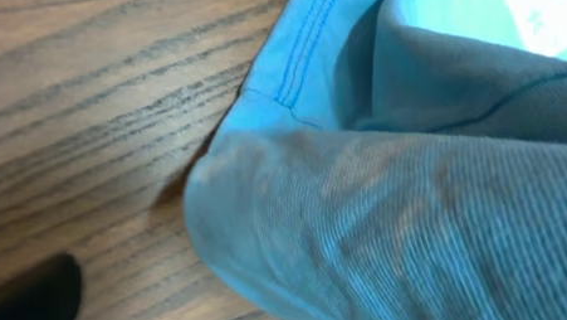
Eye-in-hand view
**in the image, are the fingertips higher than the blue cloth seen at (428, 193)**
No

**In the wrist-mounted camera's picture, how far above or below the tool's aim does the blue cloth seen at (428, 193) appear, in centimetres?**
Up by 3.2 centimeters

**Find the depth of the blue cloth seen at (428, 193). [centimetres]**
Approx. 7.0 centimeters

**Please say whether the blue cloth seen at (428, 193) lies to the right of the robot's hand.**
Yes

